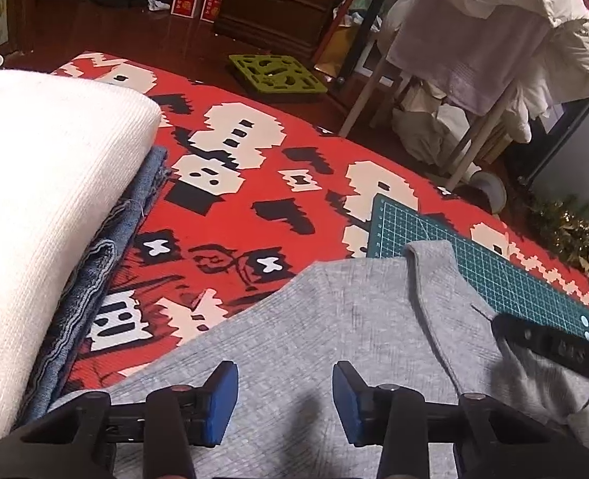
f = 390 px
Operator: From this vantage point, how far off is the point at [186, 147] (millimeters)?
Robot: Its depth is about 285 millimeters.
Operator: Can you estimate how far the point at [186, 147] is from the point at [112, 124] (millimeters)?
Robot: Estimated: 117 millimeters.
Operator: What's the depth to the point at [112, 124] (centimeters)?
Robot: Looks like 16.9 centimeters.
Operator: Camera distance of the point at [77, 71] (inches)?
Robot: 12.2 inches, roughly.
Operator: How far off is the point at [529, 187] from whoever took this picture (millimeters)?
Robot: About 1527 millimeters.
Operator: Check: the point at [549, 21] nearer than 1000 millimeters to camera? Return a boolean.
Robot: True
